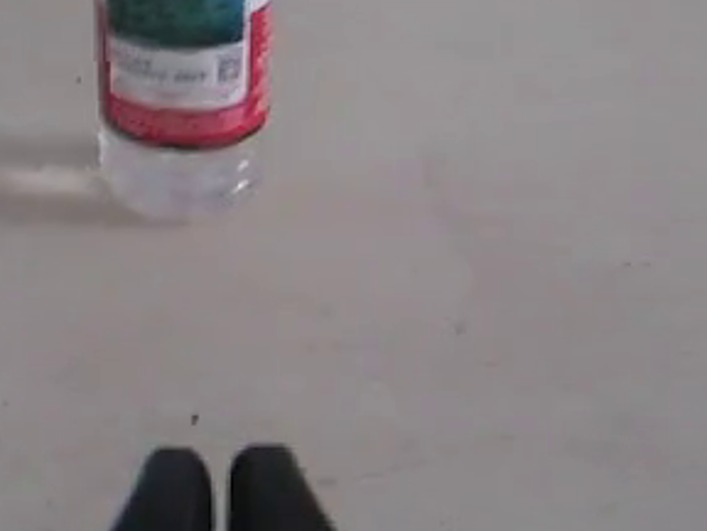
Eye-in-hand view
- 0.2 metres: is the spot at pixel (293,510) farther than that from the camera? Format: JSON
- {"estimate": false}
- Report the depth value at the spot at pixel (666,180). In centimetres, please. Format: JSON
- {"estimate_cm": 50.5}
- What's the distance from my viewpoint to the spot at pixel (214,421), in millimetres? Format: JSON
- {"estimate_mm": 368}
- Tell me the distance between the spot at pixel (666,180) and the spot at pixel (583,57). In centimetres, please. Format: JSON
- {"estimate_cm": 10.8}
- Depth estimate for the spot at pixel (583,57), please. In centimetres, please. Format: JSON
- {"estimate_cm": 59.0}
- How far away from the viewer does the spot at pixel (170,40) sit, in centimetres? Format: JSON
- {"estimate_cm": 38.7}
